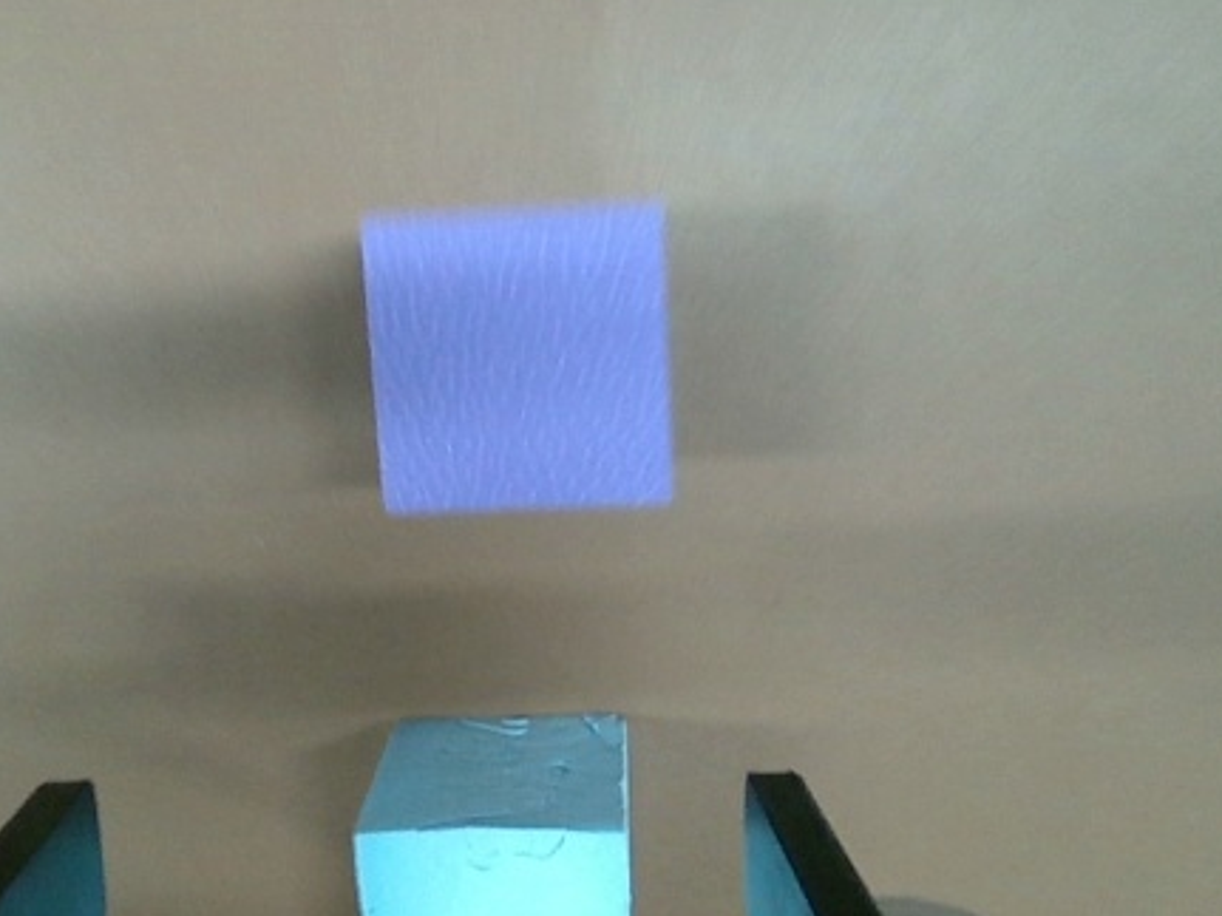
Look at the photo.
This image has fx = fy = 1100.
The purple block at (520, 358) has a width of 61 mm.
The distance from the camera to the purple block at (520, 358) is 220 mm.
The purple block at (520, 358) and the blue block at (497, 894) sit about 114 mm from each other.
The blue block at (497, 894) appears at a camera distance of 232 mm.
